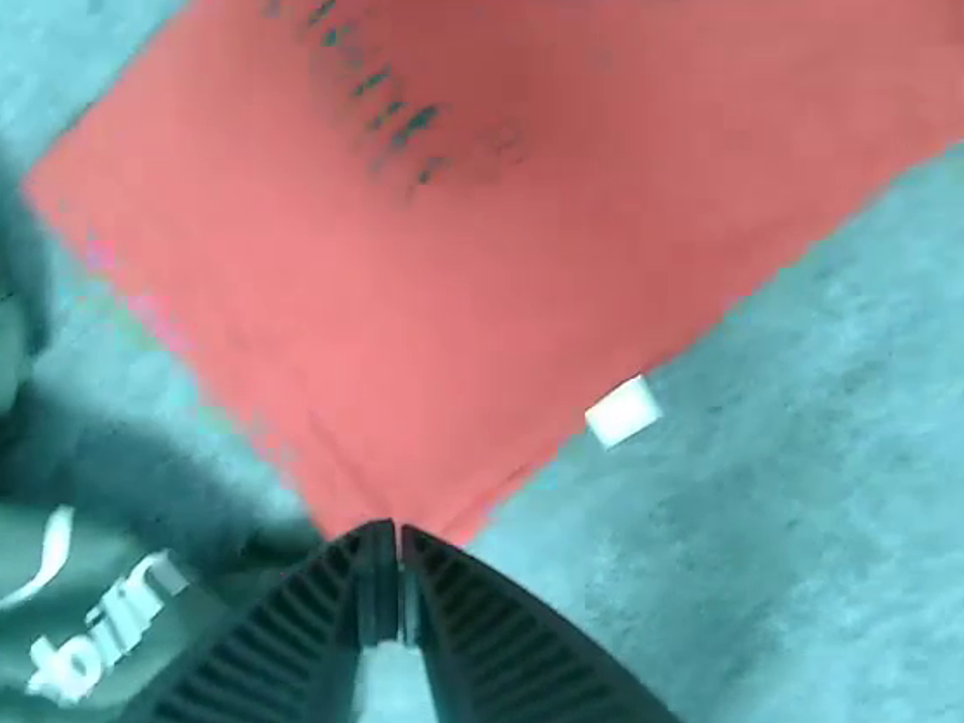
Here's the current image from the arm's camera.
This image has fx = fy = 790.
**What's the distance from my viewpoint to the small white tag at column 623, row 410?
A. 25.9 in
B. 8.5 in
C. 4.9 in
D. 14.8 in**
B.

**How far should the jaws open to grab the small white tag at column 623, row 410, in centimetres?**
1.3 cm

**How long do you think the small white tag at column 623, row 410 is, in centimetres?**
2.0 cm

